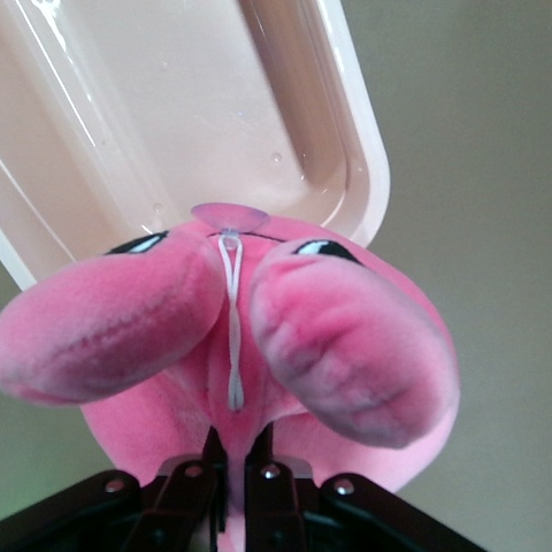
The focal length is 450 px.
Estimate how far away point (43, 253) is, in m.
0.315
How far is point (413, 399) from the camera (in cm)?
11.8
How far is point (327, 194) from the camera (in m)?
0.374
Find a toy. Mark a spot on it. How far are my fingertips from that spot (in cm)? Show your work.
Where the fingertips would meet: pixel (246, 439), depth ≈ 16.4 cm
Toy: pixel (238, 321), depth ≈ 14.7 cm
Ahead = object depth - fingertip depth = 14.7 - 16.4 = -1.7 cm
Right of the fingertips ≈ -0.1 cm
Down from the fingertips ≈ -4.5 cm
Distance = √(ahead² + right² + down²) = √((-1.7)² + (-0.1)² + (-4.5)²) = 4.8 cm
